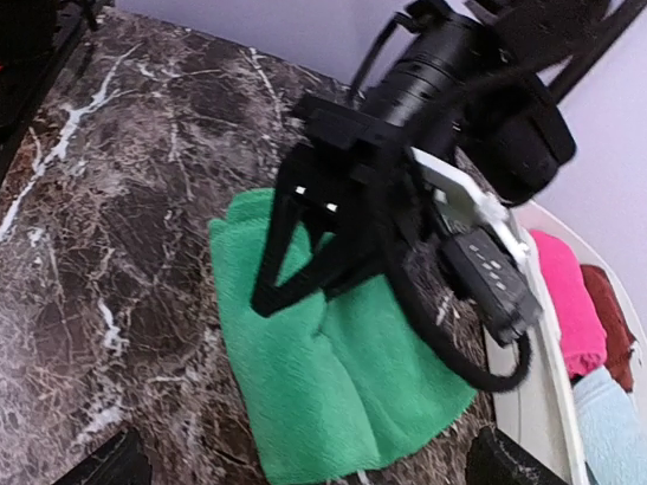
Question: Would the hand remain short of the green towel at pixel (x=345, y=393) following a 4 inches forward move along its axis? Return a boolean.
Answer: false

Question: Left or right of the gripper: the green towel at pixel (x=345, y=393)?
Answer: right

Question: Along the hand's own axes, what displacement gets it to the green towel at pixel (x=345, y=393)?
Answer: 0.7 inches to the right; 1.8 inches down; 2.7 inches forward

